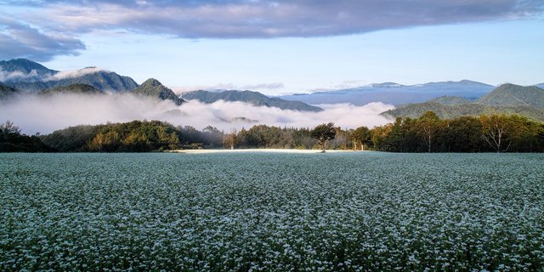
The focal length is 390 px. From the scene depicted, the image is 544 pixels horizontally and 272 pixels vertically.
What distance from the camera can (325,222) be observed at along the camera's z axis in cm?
1450

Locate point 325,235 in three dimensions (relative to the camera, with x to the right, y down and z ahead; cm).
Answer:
(175, 322, 1277)

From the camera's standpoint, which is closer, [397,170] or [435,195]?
[435,195]

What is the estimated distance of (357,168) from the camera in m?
36.9

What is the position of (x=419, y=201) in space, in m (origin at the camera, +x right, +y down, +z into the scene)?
(7.09, 3.13, 18.89)

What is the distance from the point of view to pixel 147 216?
605 inches

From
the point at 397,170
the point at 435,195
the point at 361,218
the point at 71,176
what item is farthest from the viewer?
the point at 397,170

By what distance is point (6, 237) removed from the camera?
12.2 m

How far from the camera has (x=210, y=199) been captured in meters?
19.5

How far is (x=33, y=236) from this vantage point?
1222cm

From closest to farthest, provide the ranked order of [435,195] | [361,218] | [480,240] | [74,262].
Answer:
1. [74,262]
2. [480,240]
3. [361,218]
4. [435,195]

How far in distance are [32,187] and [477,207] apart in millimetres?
23618

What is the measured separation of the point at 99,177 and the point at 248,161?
64.2ft

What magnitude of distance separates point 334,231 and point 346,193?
8471 mm

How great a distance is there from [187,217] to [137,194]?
22.9 ft

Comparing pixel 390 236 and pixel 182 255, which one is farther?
pixel 390 236

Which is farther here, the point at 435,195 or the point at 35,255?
the point at 435,195

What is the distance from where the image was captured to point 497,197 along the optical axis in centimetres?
1975

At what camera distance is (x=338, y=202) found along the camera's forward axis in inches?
722

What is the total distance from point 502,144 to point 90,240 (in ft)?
280

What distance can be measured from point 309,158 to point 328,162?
376 inches

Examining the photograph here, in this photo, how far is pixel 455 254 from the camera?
10.7 m

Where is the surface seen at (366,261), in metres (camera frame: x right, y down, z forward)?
(2.48, 3.28, 10.29)
